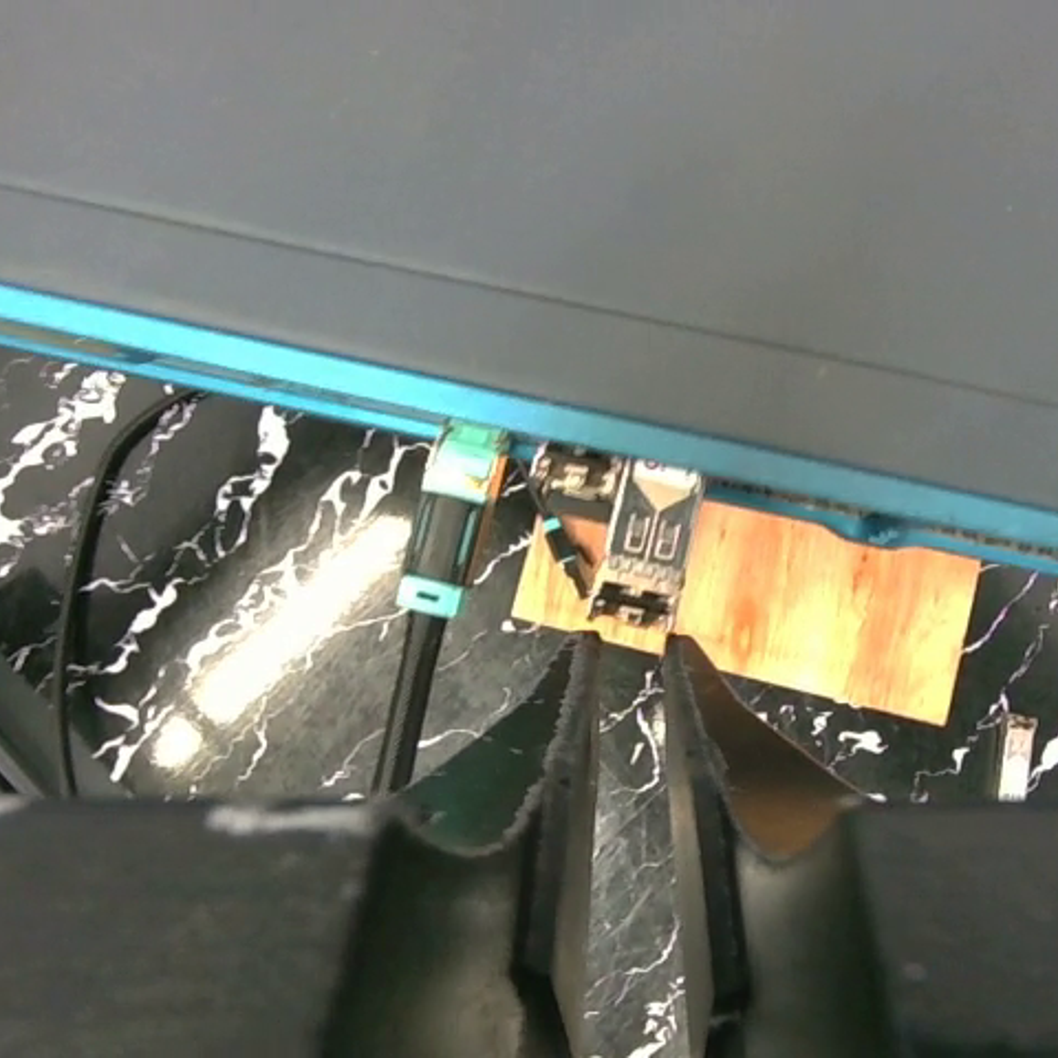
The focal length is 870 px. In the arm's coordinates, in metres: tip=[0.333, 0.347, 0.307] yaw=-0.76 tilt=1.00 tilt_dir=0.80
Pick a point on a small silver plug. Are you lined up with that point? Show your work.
Small silver plug: at (651, 536)
Where the gripper would land if it went straight down: (629, 652)
Offset right in the image ≈ 0.003 m
Offset up in the image ≈ 0.018 m
Image right, in the arm's axes = (cos(yaw), sin(yaw)) = (cos(-0.76), sin(-0.76)) = (0.725, -0.689)
Image up, in the arm's axes = (-sin(yaw), cos(yaw)) = (0.689, 0.725)
Move = offset right × image right + offset up × image up = 0.003 × (0.725, -0.689) + 0.018 × (0.689, 0.725) = (0.015, 0.011) m
Target = tip + move = (0.333, 0.347) + (0.015, 0.011) = (0.348, 0.358) m
Distance to move = √(0.015² + 0.011²) = 0.019 m
Lined up (within 0.02 m)? 0.019 < 0.02, so yes
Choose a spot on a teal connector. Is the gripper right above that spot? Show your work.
Teal connector: at (446, 541)
Where the gripper would land if it went straight down: (629, 652)
Offset right in the image ≈ -0.032 m
Offset up in the image ≈ 0.019 m
Image right, in the arm's axes = (cos(yaw), sin(yaw)) = (cos(-0.76), sin(-0.76)) = (0.725, -0.689)
Image up, in the arm's axes = (-sin(yaw), cos(yaw)) = (0.689, 0.725)
Move = offset right × image right + offset up × image up = -0.032 × (0.725, -0.689) + 0.019 × (0.689, 0.725) = (-0.010, 0.036) m
Target = tip + move = (0.333, 0.347) + (-0.010, 0.036) = (0.323, 0.383) m
Distance to move = √((-0.010)² + 0.036²) = 0.037 m
Lined up (within 0.02 m)? 0.037 ≥ 0.02, so no
